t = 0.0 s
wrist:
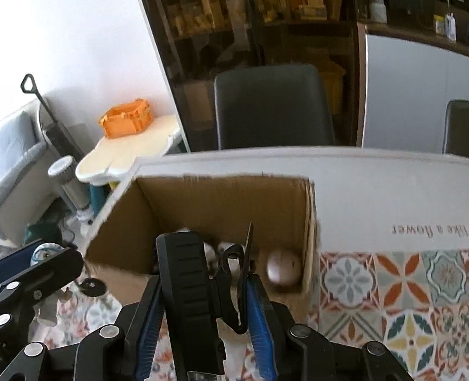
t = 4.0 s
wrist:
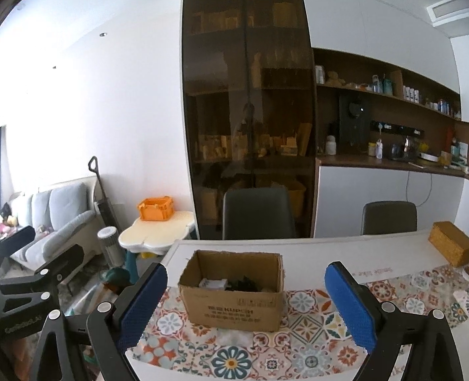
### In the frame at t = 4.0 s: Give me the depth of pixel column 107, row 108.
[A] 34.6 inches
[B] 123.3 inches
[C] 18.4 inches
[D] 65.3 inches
D

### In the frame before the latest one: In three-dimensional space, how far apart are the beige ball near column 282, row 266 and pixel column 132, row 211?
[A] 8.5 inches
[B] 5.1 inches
A

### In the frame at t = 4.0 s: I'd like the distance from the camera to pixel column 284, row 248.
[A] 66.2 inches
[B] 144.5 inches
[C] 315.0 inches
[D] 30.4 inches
D

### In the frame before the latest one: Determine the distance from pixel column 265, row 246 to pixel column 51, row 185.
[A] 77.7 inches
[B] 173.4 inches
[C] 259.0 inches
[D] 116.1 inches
A

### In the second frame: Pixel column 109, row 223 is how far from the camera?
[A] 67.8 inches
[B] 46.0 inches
A

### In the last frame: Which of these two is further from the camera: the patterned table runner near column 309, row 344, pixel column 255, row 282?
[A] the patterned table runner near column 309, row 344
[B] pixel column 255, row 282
B

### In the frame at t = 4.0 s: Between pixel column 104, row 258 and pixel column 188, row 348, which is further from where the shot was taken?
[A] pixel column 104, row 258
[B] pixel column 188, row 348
A

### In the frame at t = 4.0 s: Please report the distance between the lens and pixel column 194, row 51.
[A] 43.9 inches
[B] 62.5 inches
A

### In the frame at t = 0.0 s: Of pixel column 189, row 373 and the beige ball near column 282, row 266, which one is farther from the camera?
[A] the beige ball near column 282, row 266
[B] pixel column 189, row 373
A

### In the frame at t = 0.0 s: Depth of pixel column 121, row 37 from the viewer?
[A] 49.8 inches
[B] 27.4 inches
A

